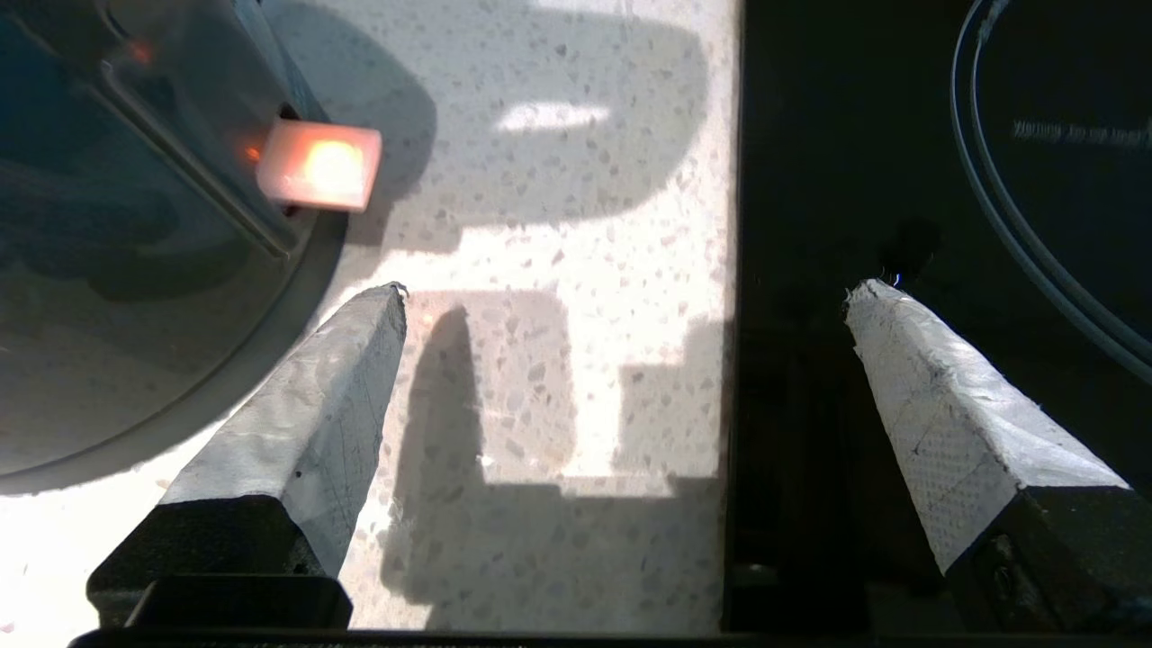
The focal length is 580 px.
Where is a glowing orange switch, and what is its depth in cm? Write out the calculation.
Location: (320, 166)
Endpoints: (259, 157), (376, 173)
Apparent span = √((376 − 259)² + (173 − 157)²) = 118 px
Real span ≈ 2.5 cm
Distance from the camera = focal length × real span / apparent span = 580 × 2.5 / 118 = 12.3 cm
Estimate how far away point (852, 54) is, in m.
0.19
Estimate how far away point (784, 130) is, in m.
0.17
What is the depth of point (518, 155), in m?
0.18
